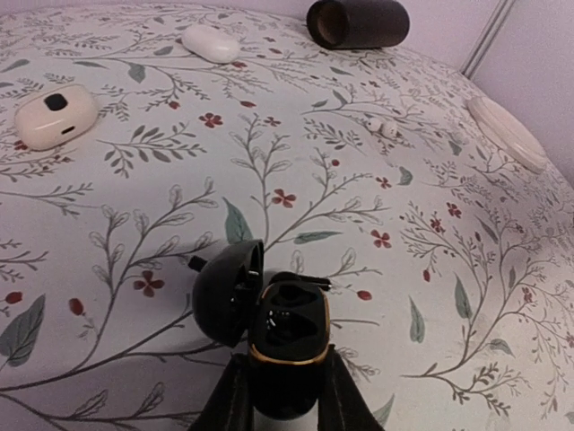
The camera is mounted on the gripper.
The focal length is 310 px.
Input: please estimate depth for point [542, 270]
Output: Roughly 21.4 centimeters.
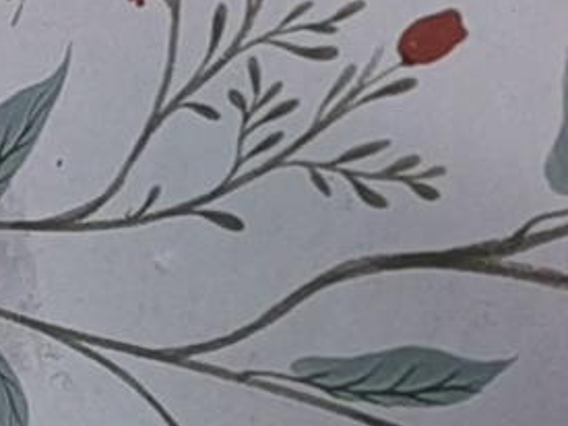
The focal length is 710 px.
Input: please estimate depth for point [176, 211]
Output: Roughly 10.3 centimeters.
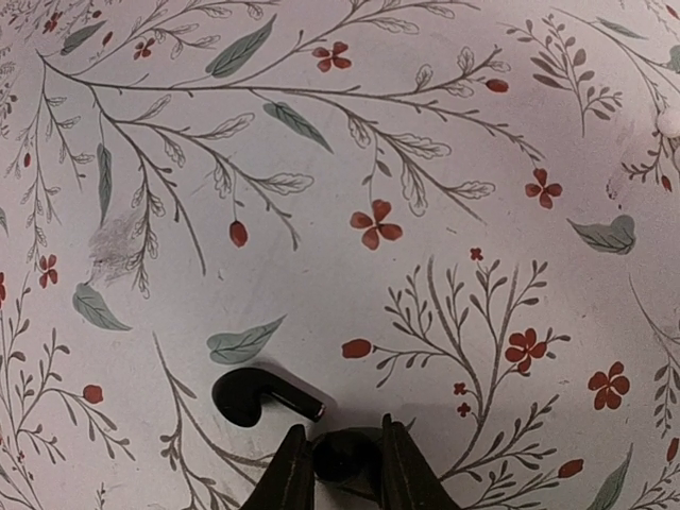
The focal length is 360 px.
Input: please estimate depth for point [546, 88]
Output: Roughly 10.5 centimeters.
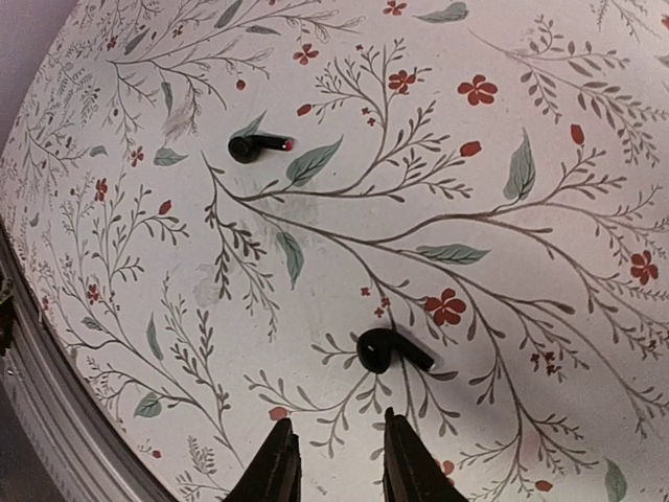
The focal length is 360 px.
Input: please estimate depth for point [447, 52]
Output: Roughly 14.6 centimeters.
